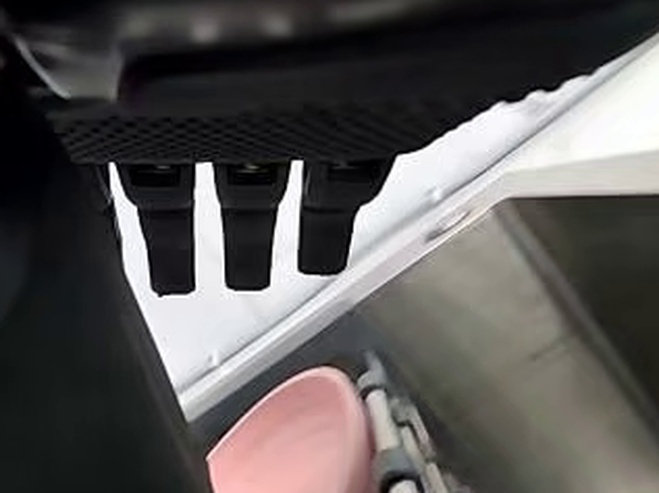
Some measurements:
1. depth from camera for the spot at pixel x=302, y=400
Roughly 252 millimetres.
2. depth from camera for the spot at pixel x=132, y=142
Roughly 72 millimetres.
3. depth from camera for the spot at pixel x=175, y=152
Roughly 77 millimetres.
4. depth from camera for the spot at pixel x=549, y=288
Roughly 323 millimetres.
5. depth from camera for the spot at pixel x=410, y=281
Roughly 336 millimetres.
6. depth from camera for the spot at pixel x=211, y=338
Roughly 503 millimetres.
